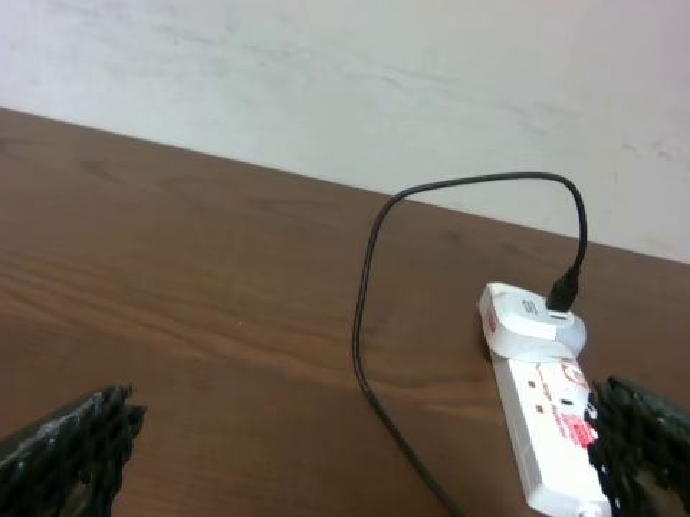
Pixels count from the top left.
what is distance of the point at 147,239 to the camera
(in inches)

It's about 17.1 inches away.

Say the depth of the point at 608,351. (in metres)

Depth: 0.417 metres.

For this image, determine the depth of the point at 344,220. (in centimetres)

About 53.5 centimetres.

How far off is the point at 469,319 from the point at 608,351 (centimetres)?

Somewhere around 13.0 centimetres.

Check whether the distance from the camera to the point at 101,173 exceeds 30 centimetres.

yes

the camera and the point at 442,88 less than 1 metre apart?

yes

